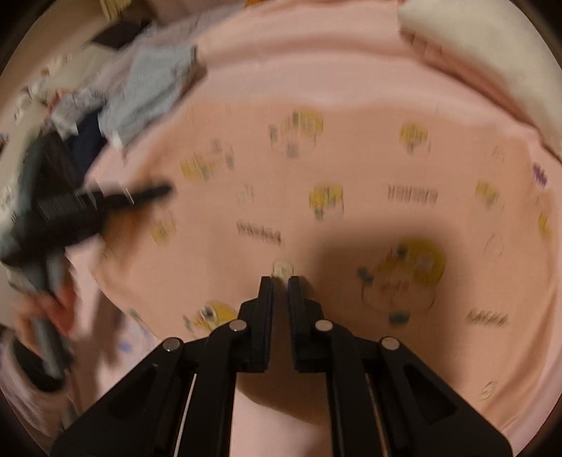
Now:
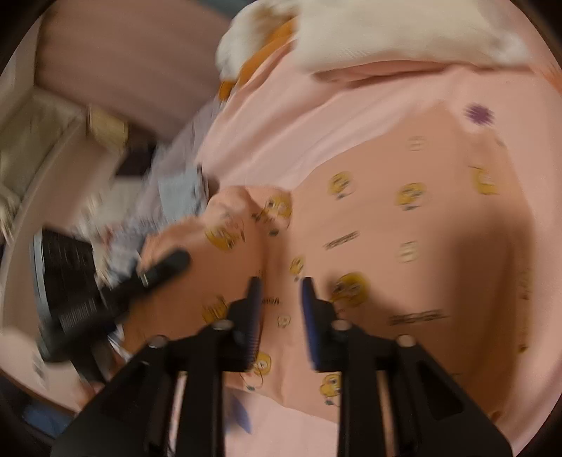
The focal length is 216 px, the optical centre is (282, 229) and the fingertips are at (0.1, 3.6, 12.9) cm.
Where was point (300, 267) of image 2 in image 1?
[329, 200]
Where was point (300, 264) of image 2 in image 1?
[329, 196]
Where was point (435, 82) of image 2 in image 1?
[514, 123]
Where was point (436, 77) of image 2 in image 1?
[515, 121]
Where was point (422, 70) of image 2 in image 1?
[503, 106]
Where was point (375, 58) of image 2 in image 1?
[480, 67]
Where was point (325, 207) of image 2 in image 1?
[388, 153]
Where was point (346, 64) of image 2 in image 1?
[453, 49]
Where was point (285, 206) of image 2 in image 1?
[315, 124]
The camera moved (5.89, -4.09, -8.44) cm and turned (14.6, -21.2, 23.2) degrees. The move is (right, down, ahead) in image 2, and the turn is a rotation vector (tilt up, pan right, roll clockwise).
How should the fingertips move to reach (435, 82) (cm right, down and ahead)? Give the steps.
Match in image 1: (514, 123)
Lens distortion: too large to triangulate
Estimated depth ≈ 13.2 cm
Right of the camera ≈ 14.9 cm
Down from the camera ≈ -14.4 cm
From the fingertips = (right, down, depth) - fingertips = (14.9, -14.4, 13.2) - (0.1, 3.6, 12.9) = (14.8, -18.0, 0.3) cm
If I closed now, would that point be between the fingertips? no
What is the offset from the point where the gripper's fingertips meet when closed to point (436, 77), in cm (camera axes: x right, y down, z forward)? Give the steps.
Match in image 1: (515, 121)
Lens distortion: too large to triangulate
Estimated depth ≈ 13.1 cm
Right of the camera ≈ 15.4 cm
Down from the camera ≈ -15.2 cm
From the fingertips = (right, down, depth) - fingertips = (15.4, -15.2, 13.1) - (0.1, 3.6, 12.9) = (15.3, -18.8, 0.2) cm
If I closed now, would that point be between the fingertips? no
